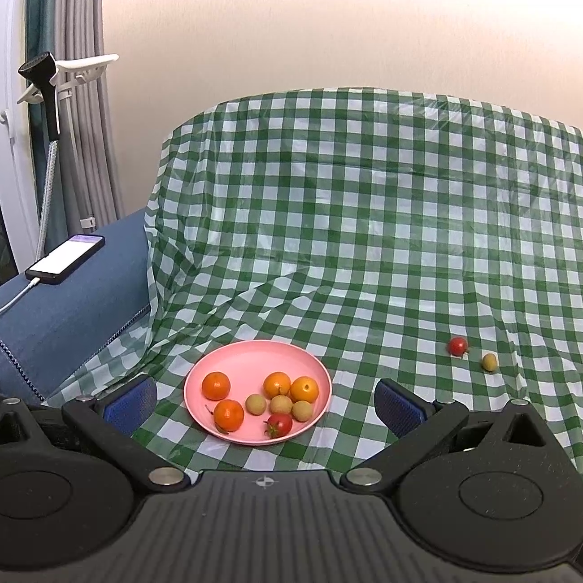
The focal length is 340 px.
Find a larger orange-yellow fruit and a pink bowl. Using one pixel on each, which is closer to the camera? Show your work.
Larger orange-yellow fruit: pixel (305, 389), depth ≈ 41.7 cm
Pink bowl: pixel (245, 361), depth ≈ 50.2 cm
Depths: 41.7 < 50.2
Closer to the camera: larger orange-yellow fruit
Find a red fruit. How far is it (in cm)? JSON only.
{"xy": [457, 345], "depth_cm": 48.3}
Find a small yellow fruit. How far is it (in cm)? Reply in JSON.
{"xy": [489, 363], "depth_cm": 44.3}
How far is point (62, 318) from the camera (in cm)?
41.1
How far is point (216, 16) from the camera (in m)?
0.737
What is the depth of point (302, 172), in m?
0.717
